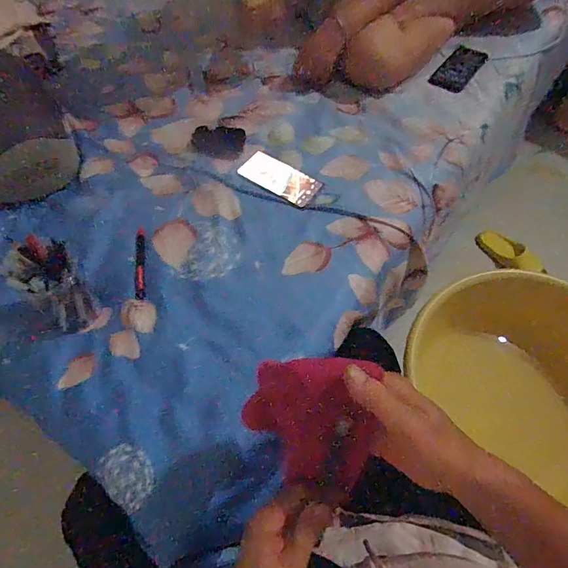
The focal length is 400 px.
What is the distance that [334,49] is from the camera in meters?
0.912

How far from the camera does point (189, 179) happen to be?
0.796 meters

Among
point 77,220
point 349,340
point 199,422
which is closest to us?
point 199,422

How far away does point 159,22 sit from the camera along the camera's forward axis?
1.051 metres

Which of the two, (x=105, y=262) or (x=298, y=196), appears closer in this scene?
(x=105, y=262)

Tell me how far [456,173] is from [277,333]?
0.509 meters

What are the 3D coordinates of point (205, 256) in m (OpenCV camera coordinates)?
(-0.133, -0.047, 0.685)

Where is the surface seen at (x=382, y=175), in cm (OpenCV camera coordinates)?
(19.1, -21.0, 77.8)

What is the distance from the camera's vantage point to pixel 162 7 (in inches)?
41.68

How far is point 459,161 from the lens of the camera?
2.707ft

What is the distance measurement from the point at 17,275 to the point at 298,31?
794mm

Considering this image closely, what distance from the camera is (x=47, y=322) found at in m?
0.584

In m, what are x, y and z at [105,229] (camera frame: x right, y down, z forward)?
(-0.317, -0.097, 0.713)

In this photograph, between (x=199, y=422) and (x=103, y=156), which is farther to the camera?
(x=103, y=156)

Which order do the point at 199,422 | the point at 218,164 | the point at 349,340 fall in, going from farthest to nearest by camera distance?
the point at 218,164 → the point at 349,340 → the point at 199,422

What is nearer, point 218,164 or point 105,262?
point 105,262

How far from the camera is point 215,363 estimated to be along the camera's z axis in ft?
1.956

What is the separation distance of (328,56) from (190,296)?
0.654 meters

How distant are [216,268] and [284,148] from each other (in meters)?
0.315

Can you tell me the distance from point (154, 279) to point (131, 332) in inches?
3.84

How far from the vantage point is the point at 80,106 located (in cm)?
90.5

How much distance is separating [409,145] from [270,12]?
18.54 inches

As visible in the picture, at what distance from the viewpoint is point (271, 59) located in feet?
3.122
